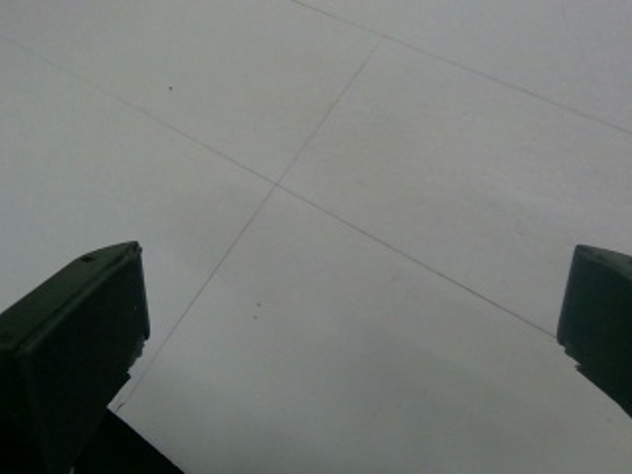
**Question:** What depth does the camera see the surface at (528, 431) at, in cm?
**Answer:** Estimated at 14.5 cm.

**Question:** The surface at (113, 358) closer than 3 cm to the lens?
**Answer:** nope

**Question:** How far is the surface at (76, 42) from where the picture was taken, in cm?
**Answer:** Around 22.7 cm.

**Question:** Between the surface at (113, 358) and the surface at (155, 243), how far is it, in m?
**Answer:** Looks like 0.112 m.

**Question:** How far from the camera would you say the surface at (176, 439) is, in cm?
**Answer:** 15.6 cm from the camera.

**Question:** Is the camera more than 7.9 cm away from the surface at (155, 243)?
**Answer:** yep

